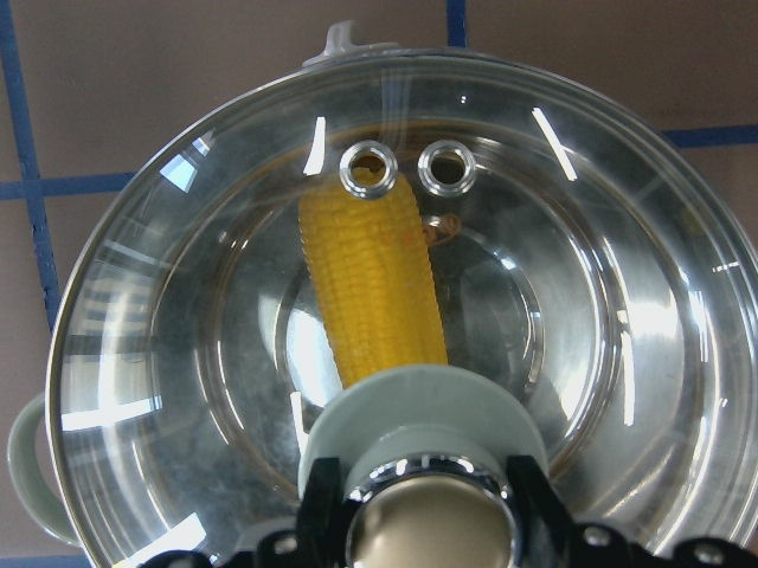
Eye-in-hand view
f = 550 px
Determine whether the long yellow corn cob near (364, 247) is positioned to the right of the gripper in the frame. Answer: No.
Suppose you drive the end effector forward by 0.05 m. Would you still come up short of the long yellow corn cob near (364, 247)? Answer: Yes.
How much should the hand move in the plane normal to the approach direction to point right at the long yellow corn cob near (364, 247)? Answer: 0.019 m to the left and 0.068 m up.
